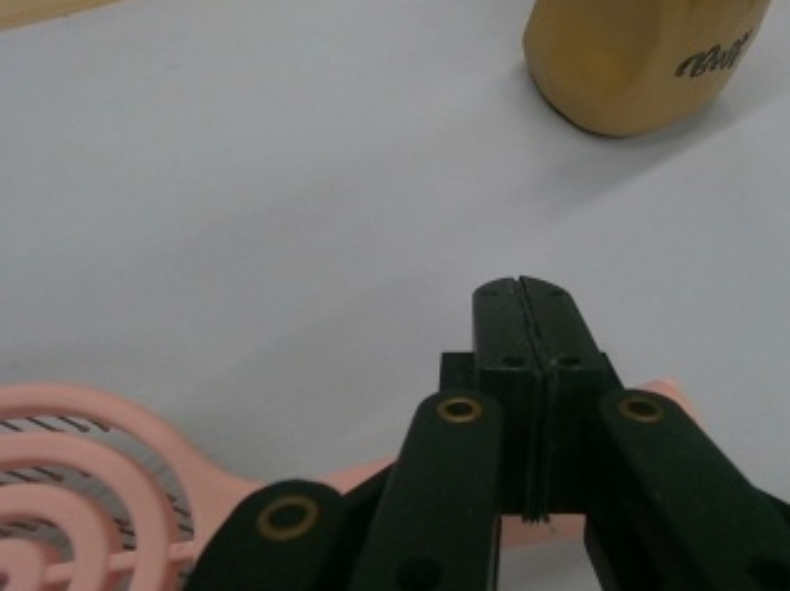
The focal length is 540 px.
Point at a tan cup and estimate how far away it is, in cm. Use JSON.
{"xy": [632, 55], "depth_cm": 17.5}
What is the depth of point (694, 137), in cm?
21.0
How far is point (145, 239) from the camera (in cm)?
16.9
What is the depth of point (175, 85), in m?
0.21
